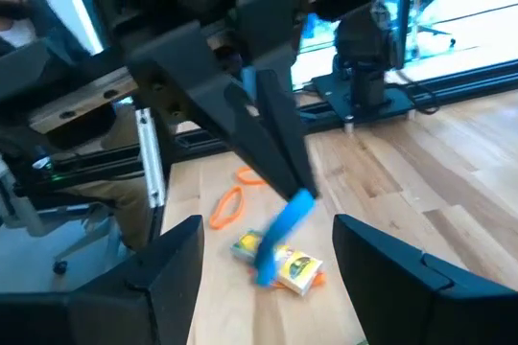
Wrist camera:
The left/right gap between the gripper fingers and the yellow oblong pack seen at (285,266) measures 29 mm right.
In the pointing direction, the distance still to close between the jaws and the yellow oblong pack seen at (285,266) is 164 mm.
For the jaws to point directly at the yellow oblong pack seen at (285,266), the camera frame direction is down.
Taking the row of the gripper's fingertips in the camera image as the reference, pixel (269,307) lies below it.
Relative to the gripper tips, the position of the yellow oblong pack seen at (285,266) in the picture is lower.
